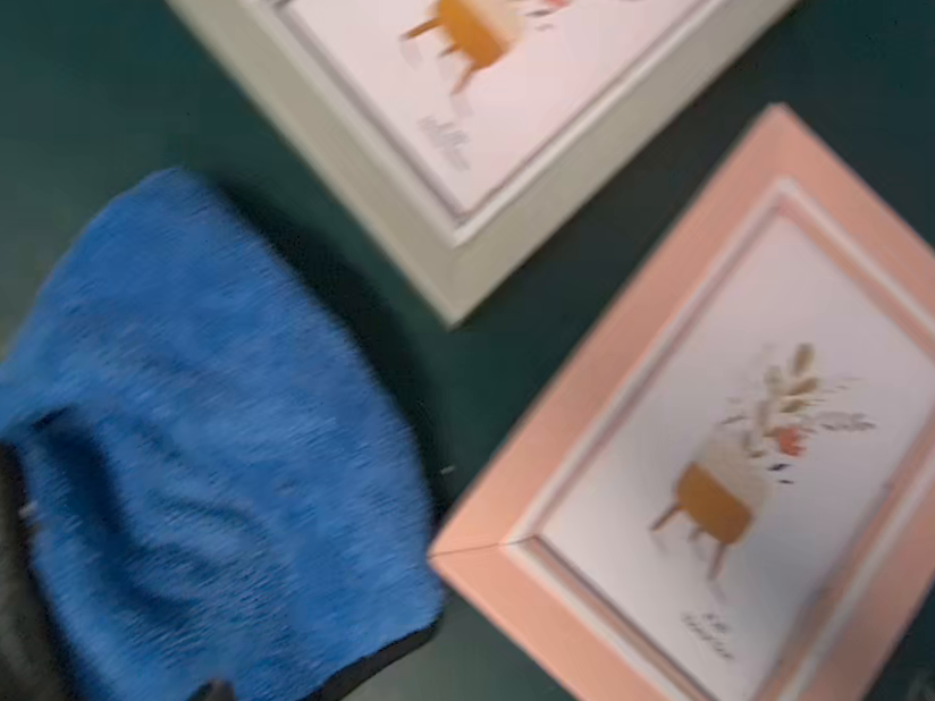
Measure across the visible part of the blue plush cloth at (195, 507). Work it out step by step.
Real size ≈ 13.3 cm
Endpoints: (34, 305), (329, 676)
Size in pixels = √((329 - 34)² + (676 - 305)²) = 474 px
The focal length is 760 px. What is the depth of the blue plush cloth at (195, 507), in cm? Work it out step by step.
Distance from the camera = focal length × real size / size in pixels = 760 × 13.3 / 474 = 21.3 cm
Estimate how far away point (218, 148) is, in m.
0.270
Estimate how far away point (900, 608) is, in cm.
28.6
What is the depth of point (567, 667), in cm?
26.1
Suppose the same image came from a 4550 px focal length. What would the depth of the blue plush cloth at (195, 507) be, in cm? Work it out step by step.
Distance from the camera = focal length × real size / size in pixels = 4550 × 13.3 / 474 = 127.7 cm
